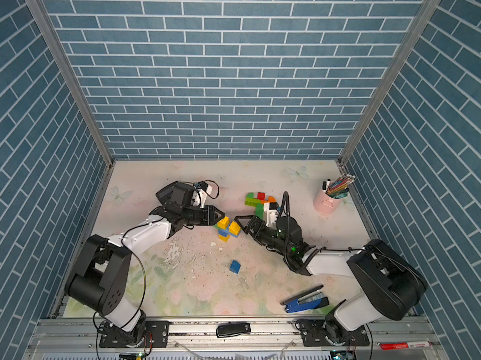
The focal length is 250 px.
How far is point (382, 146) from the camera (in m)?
0.992
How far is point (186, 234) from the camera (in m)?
0.971
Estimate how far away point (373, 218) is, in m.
1.052
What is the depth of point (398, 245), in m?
0.906
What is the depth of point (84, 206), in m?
1.056
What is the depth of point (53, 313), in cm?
83.6
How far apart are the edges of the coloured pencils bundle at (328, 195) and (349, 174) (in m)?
0.117
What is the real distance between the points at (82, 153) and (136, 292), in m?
0.613
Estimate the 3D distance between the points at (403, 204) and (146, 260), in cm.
95.1
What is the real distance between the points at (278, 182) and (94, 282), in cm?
88.0
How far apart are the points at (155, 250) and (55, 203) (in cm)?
38.3
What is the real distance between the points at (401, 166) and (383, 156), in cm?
10.3
